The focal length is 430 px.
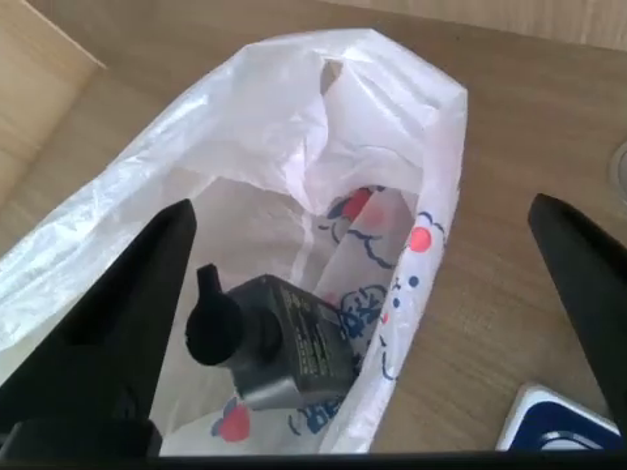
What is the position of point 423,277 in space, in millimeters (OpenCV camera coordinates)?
(50, 19, 190)

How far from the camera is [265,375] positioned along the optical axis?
20.1cm

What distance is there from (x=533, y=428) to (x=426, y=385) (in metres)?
0.090

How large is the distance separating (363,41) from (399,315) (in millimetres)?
124

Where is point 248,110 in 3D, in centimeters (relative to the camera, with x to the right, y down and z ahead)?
(-3.2, -6.3, 21.4)

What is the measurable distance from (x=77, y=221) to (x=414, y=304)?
6.57 inches

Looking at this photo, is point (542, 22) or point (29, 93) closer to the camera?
point (542, 22)

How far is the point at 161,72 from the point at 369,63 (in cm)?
38.7

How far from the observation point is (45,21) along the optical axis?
480mm

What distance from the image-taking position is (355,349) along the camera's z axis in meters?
0.280

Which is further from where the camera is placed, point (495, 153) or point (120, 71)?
point (120, 71)

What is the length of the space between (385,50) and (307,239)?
167 millimetres

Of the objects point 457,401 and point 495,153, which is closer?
point 457,401

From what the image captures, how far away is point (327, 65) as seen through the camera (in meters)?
0.218

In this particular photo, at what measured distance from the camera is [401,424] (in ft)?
0.859

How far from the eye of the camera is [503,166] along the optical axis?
29.6 cm

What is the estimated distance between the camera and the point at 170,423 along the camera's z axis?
32.0 centimetres

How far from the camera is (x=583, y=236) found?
9.5 cm

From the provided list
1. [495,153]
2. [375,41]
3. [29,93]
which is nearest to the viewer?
[375,41]

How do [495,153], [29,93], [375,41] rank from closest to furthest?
[375,41] < [495,153] < [29,93]

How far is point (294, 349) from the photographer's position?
0.689 ft

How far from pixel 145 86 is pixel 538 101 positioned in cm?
42.2

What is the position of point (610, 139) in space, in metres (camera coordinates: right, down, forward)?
(0.197, -0.064, 0.274)
